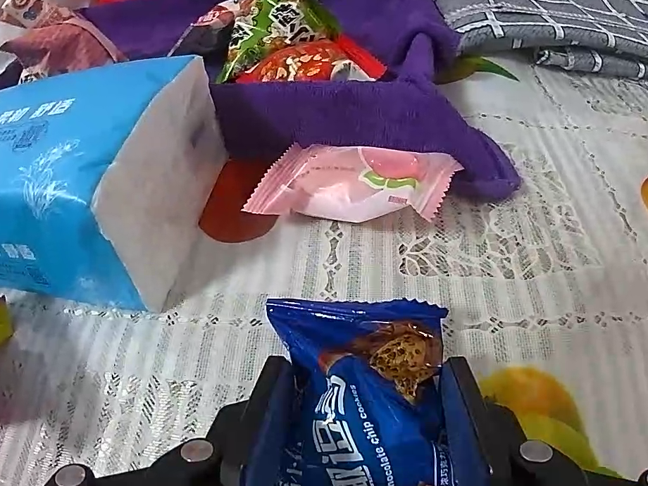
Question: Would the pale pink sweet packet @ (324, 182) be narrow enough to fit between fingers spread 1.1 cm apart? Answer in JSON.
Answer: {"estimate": false}

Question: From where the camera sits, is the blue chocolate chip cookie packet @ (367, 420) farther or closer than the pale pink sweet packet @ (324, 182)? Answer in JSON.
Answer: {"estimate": "closer"}

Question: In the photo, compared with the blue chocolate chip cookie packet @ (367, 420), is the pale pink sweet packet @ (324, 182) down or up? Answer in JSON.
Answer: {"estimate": "up"}

